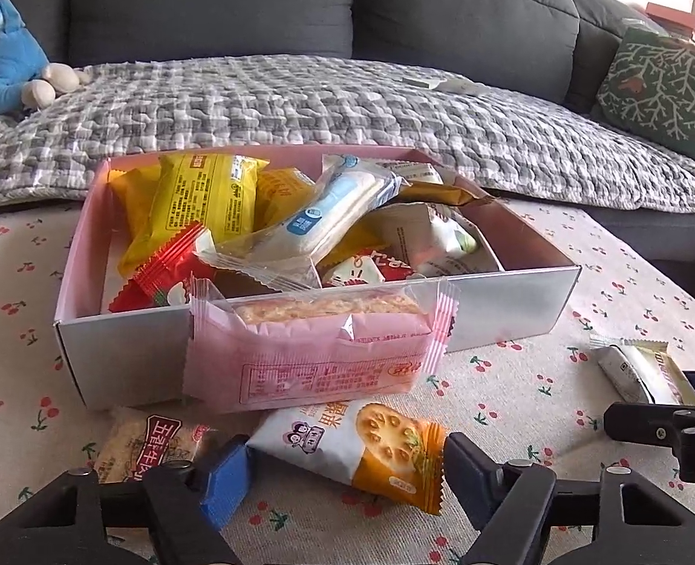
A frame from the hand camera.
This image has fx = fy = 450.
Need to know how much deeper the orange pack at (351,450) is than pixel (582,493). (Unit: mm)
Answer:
Approximately 64 millimeters.
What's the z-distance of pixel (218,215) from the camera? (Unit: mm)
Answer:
Approximately 211 millimeters.
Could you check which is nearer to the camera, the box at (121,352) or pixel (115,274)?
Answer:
The box at (121,352).
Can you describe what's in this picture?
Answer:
A shallow open box full of wrapped snacks sits on a cloth printed with cherries, with more packets around it, black gripper parts in front and a dark sofa behind.
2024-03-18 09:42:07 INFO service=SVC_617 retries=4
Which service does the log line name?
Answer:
SVC_617
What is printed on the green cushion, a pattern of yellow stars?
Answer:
No, the green cushion has a pale branch-like pattern, not yellow stars.
